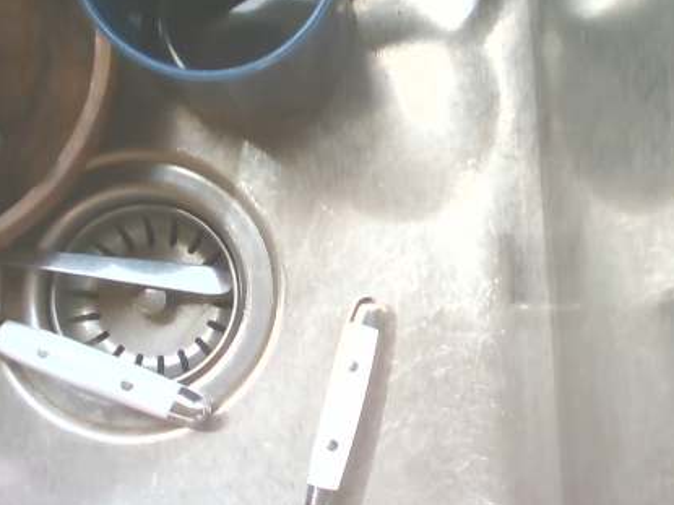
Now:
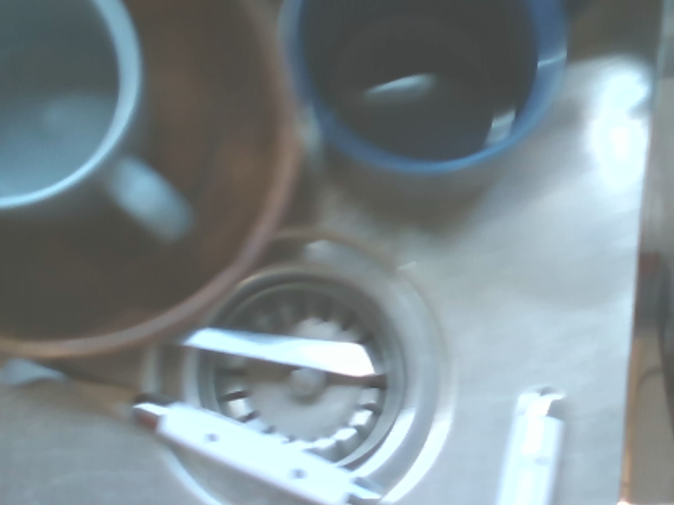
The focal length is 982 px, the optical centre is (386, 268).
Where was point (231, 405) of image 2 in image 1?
[81, 326]
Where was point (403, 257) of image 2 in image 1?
[239, 175]
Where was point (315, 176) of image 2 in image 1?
[150, 99]
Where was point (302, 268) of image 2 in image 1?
[147, 190]
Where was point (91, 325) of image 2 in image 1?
out of view
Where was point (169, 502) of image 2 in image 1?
[10, 415]
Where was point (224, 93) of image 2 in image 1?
[51, 18]
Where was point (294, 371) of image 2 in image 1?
[141, 291]
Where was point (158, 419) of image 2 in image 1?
out of view
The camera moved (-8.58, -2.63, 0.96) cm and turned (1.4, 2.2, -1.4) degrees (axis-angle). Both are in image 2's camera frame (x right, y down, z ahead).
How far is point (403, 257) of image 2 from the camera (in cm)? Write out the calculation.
Same point in image 1: (239, 175)
Lens distortion: small
Corrected for the turn = (239, 175) rotated by (-1.4, -2.2, 1.4) degrees = (203, 195)
Parallax in x = 203 - 403 = -200 px
Pixels from centre = 203 - 386 = -183 px
Depth = (focal length * move right - pixels from centre * move ahead) / parallax = (982 * (-8.58) - (-183) * 0.96) / (-200) = (-8425.56 - (-175.68)) / (-200) = -8249.88 / (-200) = 41.2 cm
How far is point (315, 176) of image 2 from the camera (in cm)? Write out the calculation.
Same point in image 1: (150, 99)
Lens distortion: small
Corrected for the turn = (150, 99) rotated by (-1.4, -2.2, 1.4) degrees = (115, 116)
Parallax in x = 115 - 315 = -200 px
Pixels from centre = 115 - 386 = -271 px
Depth = (focal length * move right - pixels from centre * move ahead) / parallax = (982 * (-8.58) - (-271) * 0.96) / (-200) = (-8425.56 - (-260.16)) / (-200) = -8165.4 / (-200) = 40.8 cm
